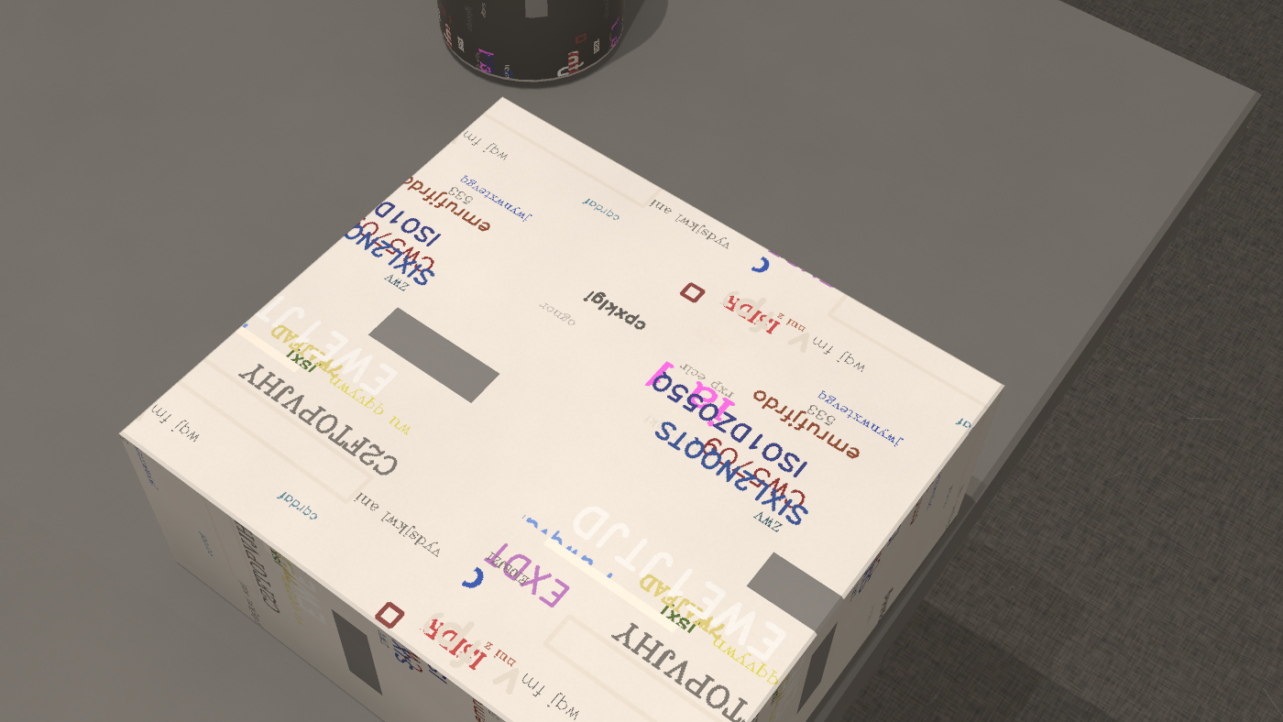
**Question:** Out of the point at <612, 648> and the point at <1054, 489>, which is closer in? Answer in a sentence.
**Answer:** Between the point at <612, 648> and the point at <1054, 489>, the one closer to the camera is the point at <612, 648>.

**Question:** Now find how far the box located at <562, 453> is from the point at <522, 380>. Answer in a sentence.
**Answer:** The real-world distance between the point at <522, 380> and the box located at <562, 453> is approximately 24 mm.

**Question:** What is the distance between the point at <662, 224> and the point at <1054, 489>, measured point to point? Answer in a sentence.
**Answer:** The real-world distance between the point at <662, 224> and the point at <1054, 489> is approximately 1017 mm.

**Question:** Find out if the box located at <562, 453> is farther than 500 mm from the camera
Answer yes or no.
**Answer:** No

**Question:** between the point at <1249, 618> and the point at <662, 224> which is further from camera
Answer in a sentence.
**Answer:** Depth comparison of the point at <1249, 618> and the point at <662, 224>: the farther is the point at <1249, 618>.

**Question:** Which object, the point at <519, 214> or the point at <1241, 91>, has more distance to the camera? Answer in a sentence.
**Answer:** Given the point at <519, 214> and the point at <1241, 91>, the farther one from the lens is the point at <1241, 91>.

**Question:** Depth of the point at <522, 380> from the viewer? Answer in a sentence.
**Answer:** The z-distance from the camera to the point at <522, 380> is 398 mm.

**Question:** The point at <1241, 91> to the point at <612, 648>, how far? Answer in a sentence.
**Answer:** The segment joining the point at <1241, 91> and the point at <612, 648> has a length of 337 mm.

